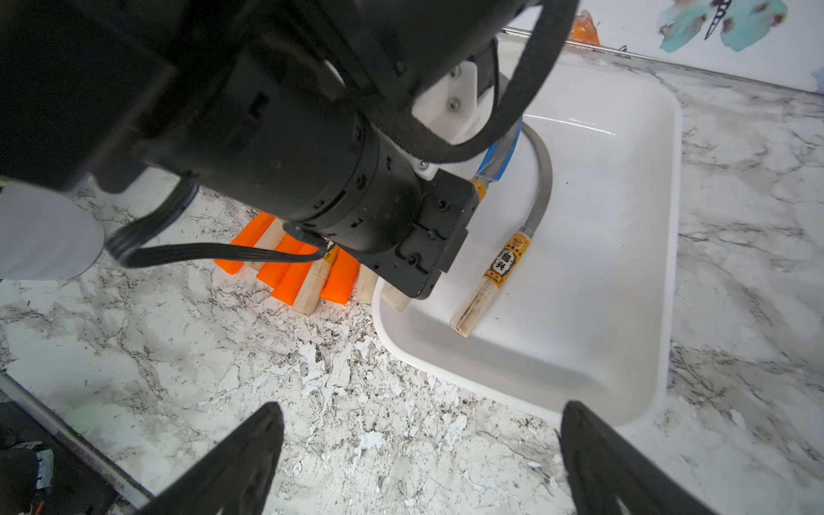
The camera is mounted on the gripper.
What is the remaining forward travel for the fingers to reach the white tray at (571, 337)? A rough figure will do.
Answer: 18 centimetres
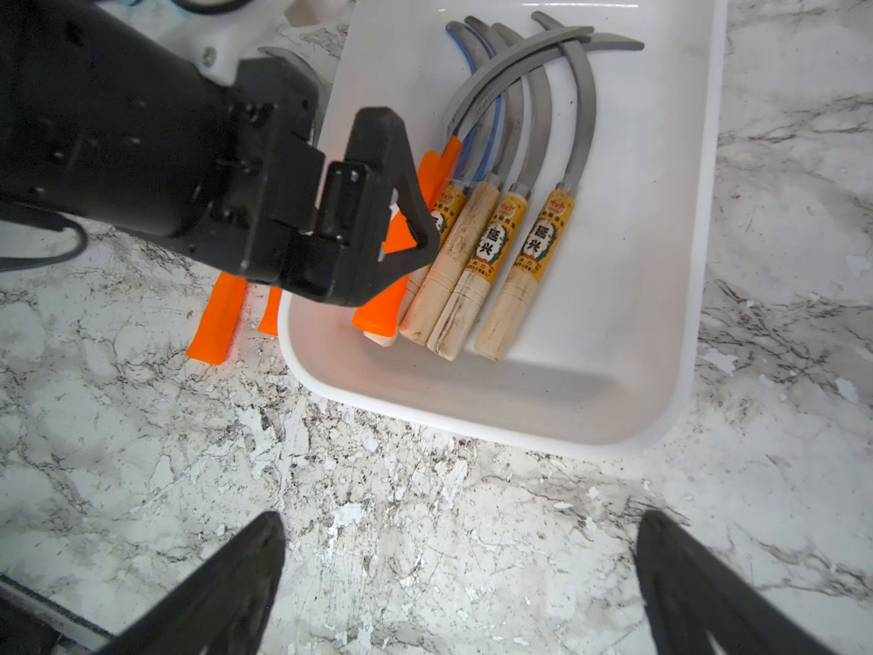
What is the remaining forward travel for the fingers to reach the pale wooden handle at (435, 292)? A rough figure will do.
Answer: 19 centimetres
